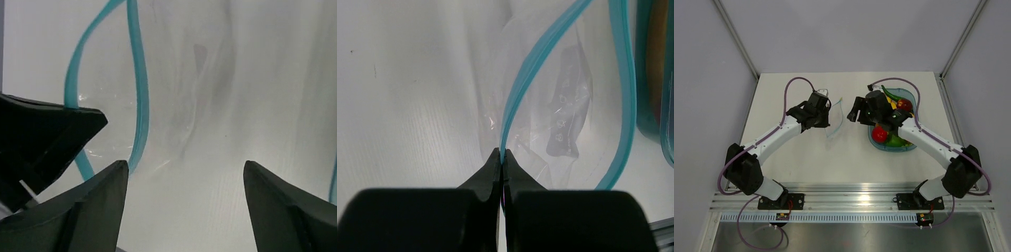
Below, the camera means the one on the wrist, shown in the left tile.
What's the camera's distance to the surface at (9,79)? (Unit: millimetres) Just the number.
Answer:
609
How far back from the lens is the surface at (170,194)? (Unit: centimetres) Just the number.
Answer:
39.2
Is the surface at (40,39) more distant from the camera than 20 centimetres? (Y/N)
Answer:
Y
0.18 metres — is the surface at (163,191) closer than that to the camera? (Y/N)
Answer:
N
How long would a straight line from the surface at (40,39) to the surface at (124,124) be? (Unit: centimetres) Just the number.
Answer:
25.8
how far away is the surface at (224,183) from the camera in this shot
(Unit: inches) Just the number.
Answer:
13.6
